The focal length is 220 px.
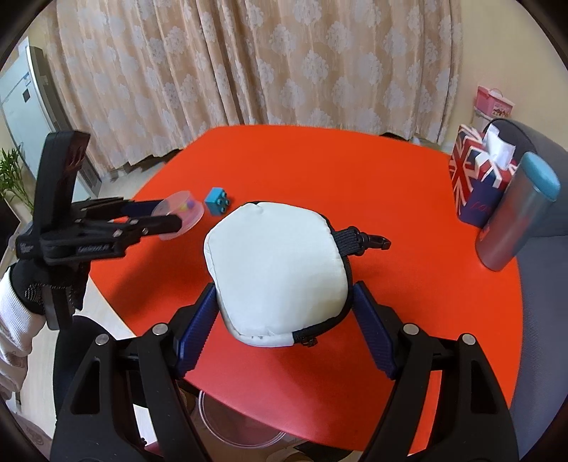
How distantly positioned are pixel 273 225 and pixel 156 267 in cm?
24.4

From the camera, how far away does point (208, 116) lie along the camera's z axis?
1.12 metres

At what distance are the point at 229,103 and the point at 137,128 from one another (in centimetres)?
73.2

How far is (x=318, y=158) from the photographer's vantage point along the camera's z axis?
389 millimetres

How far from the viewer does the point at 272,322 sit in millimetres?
99

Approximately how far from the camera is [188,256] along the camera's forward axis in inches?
11.16

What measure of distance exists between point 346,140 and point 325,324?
1.361ft

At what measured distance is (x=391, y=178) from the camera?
330 millimetres

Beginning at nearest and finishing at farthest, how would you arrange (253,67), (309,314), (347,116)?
(309,314) → (253,67) → (347,116)

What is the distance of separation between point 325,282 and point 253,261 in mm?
39

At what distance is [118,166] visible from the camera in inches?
56.13

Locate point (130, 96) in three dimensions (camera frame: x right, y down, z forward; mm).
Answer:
(-989, -864, 947)

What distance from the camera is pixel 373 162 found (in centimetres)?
36.3

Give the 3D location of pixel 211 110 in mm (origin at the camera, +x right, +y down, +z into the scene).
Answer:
(-418, -689, 1073)

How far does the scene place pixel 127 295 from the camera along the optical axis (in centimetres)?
25.2

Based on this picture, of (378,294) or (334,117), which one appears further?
(334,117)

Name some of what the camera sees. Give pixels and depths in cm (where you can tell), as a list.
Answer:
- white padded pouch (277,256): 11.6 cm
- clear bin (241,426)
- Union Jack tissue box (476,178)
- teal cap (541,175)

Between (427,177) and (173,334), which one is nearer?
(173,334)
